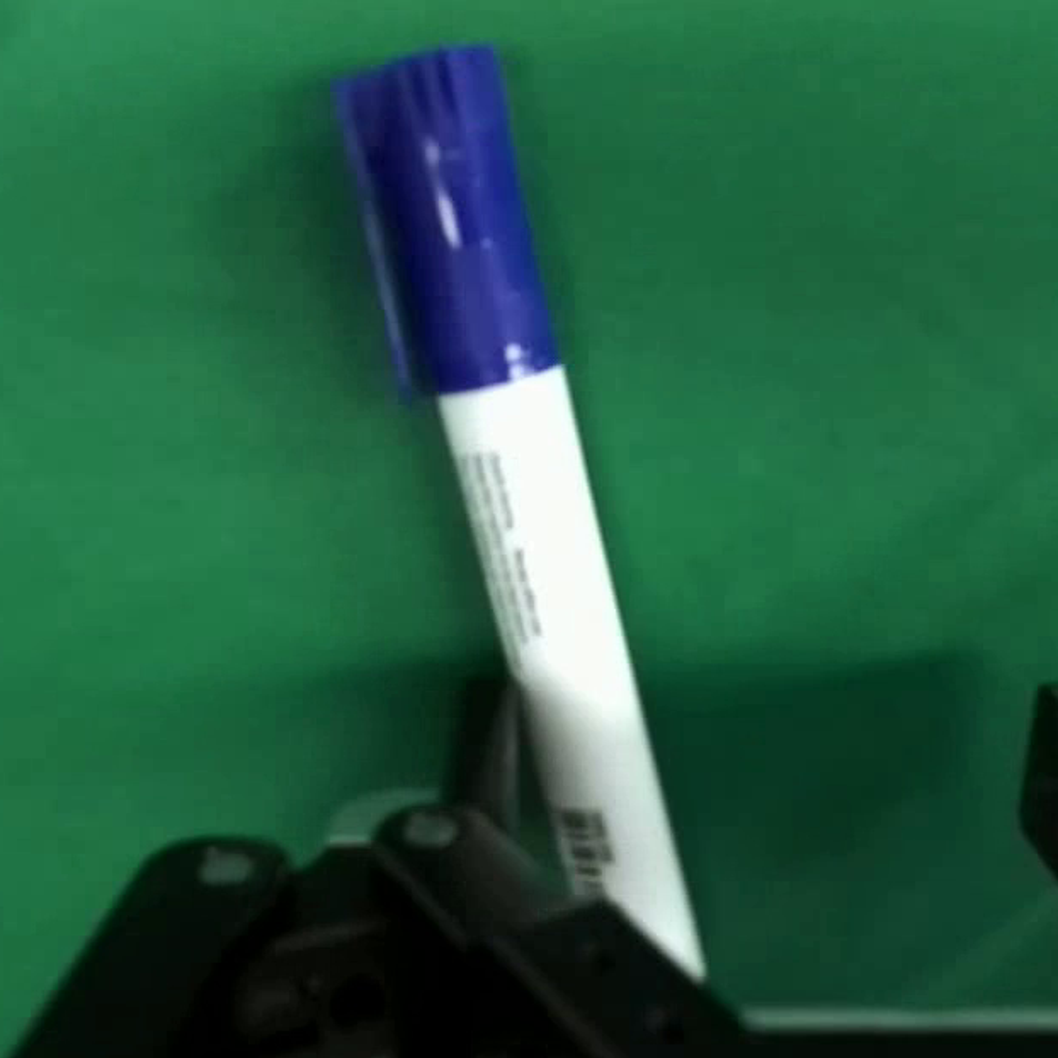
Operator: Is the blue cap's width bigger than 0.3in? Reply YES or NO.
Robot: YES.
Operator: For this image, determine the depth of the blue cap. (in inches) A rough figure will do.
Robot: About 5in.
